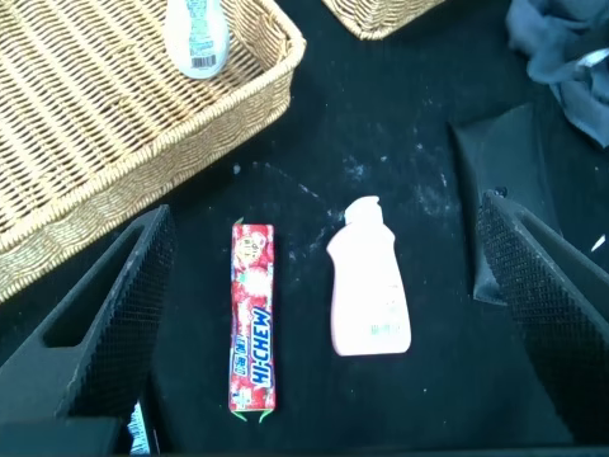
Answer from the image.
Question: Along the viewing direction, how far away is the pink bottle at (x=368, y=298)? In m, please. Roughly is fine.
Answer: 0.28 metres

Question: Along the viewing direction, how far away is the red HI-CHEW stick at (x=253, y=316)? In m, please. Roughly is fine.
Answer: 0.28 metres

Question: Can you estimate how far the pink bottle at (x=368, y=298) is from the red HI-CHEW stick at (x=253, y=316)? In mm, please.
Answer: 80 millimetres

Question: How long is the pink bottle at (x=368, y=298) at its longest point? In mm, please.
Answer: 115 millimetres

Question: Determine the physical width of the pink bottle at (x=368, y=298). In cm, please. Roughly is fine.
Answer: 5 centimetres

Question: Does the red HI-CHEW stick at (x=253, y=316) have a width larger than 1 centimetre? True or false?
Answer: true

